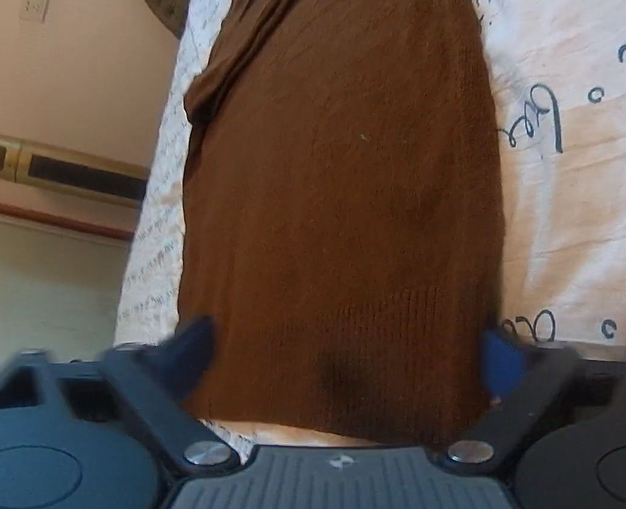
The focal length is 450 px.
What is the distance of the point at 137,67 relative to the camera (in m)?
1.211

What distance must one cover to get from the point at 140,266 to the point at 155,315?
0.170m

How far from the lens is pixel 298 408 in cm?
21.5

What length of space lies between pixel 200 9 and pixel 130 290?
1.742ft

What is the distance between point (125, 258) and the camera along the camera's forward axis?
57.98 inches

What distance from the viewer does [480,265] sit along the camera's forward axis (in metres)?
0.135

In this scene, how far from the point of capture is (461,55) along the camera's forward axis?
0.500 feet

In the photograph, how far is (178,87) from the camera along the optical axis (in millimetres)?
713

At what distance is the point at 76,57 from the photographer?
3.724 feet

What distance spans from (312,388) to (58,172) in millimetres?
1225

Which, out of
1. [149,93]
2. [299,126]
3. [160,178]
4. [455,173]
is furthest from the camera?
[149,93]

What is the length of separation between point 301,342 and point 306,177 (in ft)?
0.301

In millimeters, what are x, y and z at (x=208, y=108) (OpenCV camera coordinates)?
(-122, -166, 487)

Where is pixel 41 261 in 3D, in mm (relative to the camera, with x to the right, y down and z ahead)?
(-881, 38, 1266)

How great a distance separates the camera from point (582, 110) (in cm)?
10.8

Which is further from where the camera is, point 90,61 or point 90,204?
point 90,204

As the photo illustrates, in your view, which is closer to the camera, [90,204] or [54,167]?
[54,167]

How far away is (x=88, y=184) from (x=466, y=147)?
4.176 feet

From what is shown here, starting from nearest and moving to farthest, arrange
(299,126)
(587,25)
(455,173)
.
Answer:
(587,25), (455,173), (299,126)

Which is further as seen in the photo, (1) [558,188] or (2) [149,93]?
(2) [149,93]

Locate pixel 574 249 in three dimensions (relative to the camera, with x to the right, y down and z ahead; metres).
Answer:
(0.071, 0.000, 0.108)

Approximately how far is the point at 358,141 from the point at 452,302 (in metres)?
0.099

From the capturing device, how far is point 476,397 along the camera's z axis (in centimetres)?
11.7
